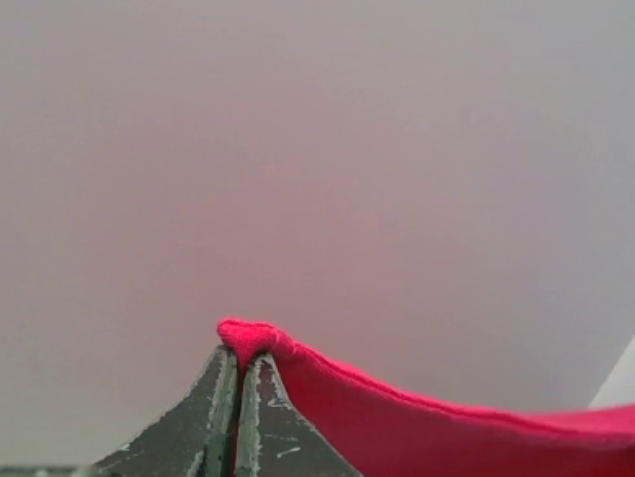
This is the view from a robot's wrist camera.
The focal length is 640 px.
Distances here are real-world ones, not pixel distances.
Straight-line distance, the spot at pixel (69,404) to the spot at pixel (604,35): 74 cm.
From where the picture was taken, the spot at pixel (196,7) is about 58 cm away.
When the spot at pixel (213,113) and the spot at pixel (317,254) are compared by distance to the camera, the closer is the spot at pixel (213,113).
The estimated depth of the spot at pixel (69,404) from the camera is 72 cm.
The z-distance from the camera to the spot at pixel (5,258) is 62 cm.
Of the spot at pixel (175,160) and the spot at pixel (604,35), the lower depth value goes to the spot at pixel (175,160).
